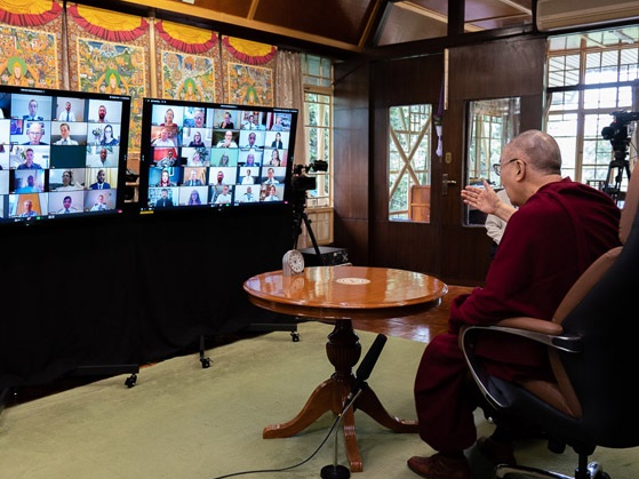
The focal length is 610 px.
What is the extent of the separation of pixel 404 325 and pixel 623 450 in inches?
86.8

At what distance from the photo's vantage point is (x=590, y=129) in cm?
811

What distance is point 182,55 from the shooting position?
5407mm

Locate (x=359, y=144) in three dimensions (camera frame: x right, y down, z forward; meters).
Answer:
(0.47, -1.11, 7.15)

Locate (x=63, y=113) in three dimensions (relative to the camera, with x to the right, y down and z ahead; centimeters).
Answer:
(-133, -65, 309)

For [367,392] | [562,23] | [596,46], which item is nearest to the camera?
[367,392]

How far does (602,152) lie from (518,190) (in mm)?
6491

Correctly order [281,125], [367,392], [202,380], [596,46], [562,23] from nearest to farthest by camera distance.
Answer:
1. [367,392]
2. [202,380]
3. [281,125]
4. [562,23]
5. [596,46]

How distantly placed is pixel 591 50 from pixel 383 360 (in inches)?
233

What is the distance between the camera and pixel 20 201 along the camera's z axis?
119 inches

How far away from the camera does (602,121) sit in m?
8.04

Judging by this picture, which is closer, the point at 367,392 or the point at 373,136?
the point at 367,392

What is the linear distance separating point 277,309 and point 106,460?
37.6 inches

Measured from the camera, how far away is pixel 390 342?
167 inches

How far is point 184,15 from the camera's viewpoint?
17.2 feet

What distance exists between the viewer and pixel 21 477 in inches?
91.9

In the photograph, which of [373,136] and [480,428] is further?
[373,136]

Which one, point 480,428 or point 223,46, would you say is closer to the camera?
point 480,428

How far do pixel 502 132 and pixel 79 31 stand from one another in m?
4.04

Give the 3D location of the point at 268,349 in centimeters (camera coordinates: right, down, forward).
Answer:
(-35, 74, 408)

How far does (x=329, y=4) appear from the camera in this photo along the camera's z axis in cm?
635

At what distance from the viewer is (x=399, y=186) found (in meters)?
7.00

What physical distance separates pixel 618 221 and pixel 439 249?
180 inches
